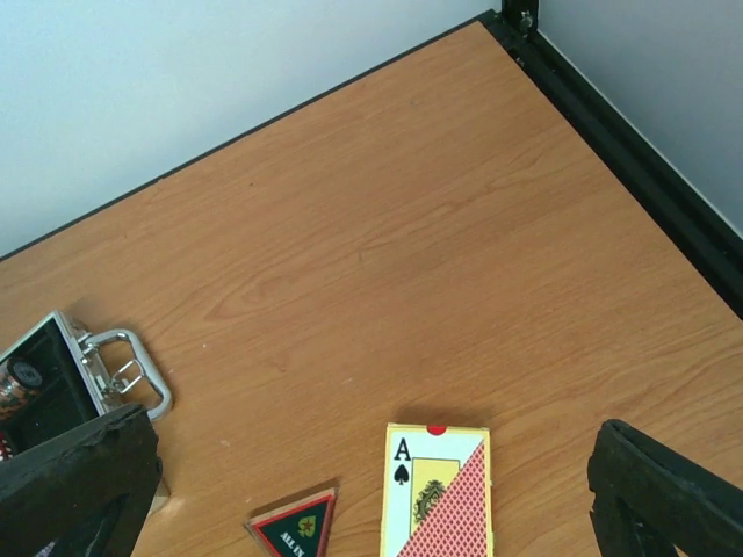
Would the gripper have to move left or right to meet the dark triangular token @ 293,530? left
Would the hand remain short of the dark triangular token @ 293,530 following a 2 inches forward move along its axis? Answer yes or no. Yes.
Looking at the wrist camera feed, what's the up/down separation between the dark triangular token @ 293,530 and the gripper's pointing line, in inches? A rough figure will do. 8 down
